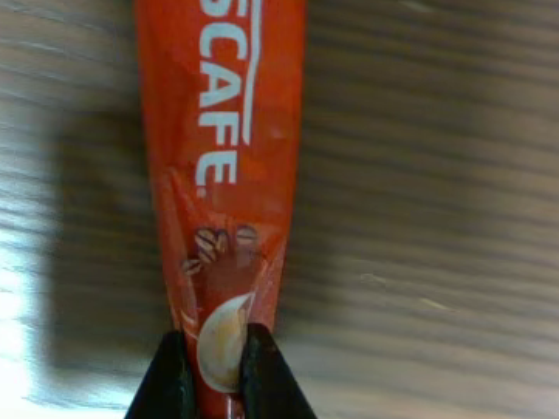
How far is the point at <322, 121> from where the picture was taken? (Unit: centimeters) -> around 9.5 centimeters
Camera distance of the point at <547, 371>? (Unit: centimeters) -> around 11.9 centimeters
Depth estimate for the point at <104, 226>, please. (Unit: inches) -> around 3.6 inches
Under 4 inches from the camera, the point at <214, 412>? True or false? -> true
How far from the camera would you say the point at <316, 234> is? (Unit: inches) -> around 3.9 inches
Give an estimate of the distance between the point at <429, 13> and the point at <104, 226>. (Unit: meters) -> around 0.072 meters
